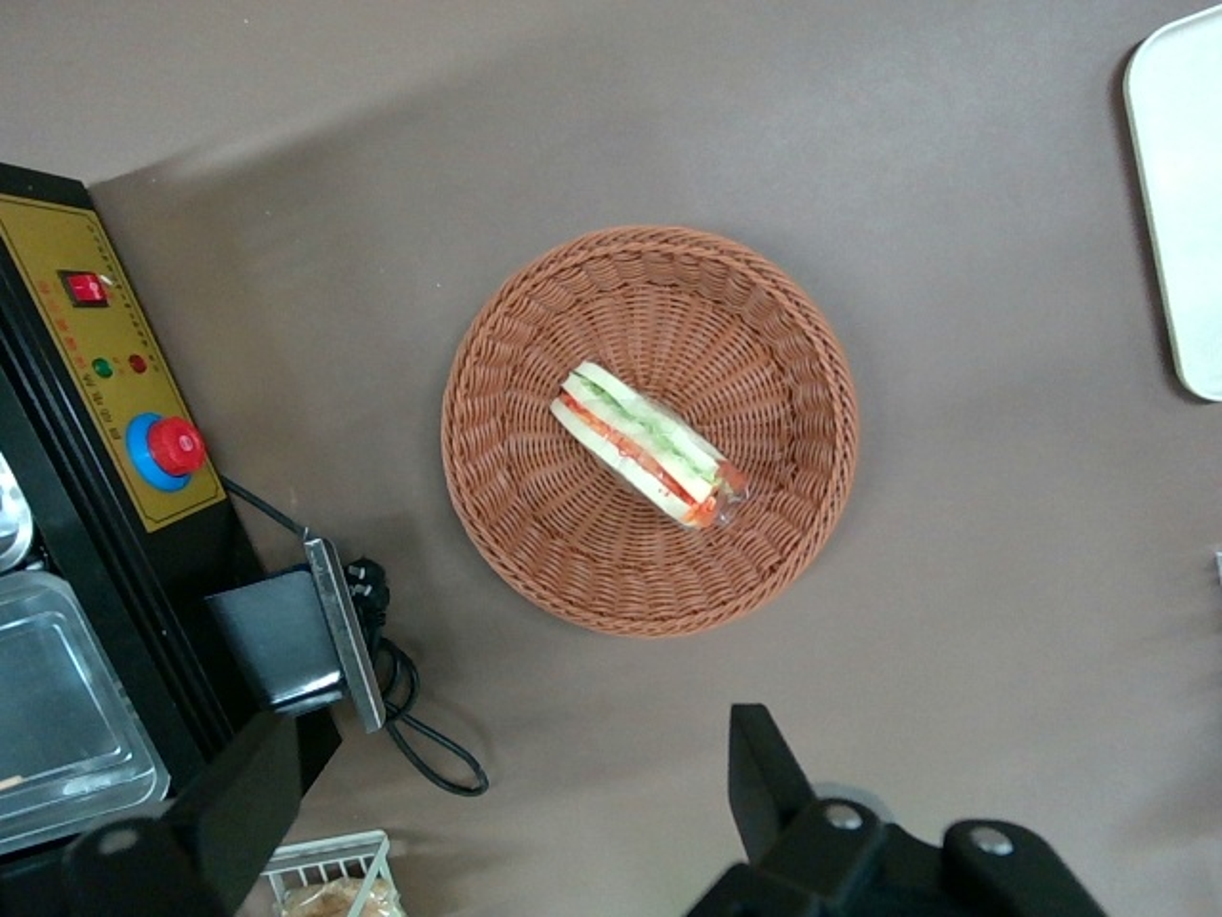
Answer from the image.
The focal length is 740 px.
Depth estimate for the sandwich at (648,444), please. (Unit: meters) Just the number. 0.476
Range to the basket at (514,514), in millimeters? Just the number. 569
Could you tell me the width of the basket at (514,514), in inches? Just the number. 11.5
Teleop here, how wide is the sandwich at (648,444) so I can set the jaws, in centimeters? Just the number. 5.1
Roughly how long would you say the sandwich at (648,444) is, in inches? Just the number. 5.5
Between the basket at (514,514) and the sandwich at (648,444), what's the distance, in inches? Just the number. 5.7
